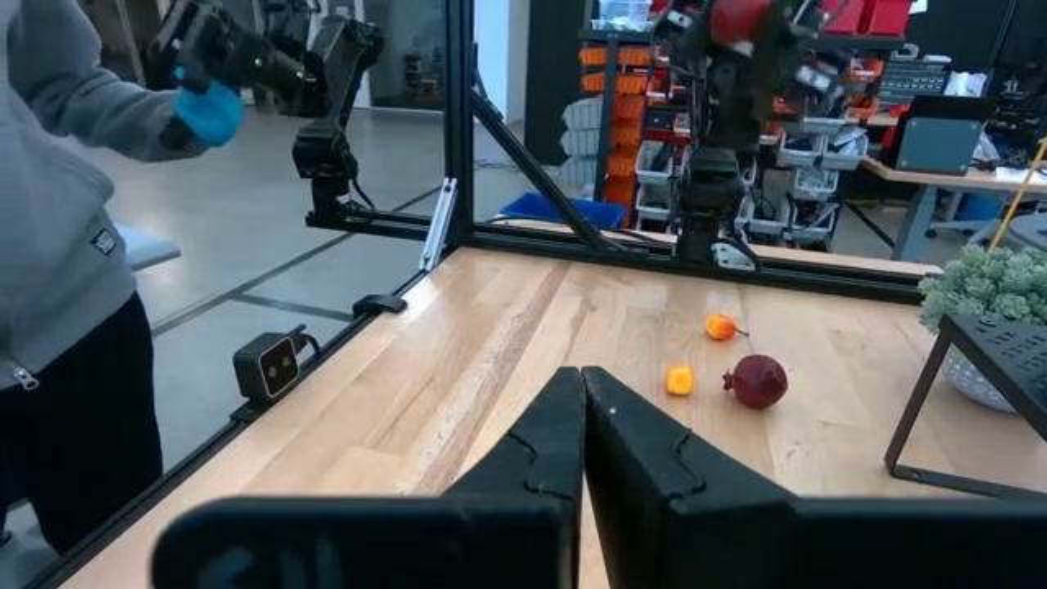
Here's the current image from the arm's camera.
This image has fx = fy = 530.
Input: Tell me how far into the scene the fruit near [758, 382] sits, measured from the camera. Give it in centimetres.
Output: about 47.4 centimetres
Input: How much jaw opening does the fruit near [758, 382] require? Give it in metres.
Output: about 0.045 metres
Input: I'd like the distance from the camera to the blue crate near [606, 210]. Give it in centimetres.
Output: about 261.4 centimetres
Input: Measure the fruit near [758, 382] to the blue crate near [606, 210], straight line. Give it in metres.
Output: about 2.209 metres
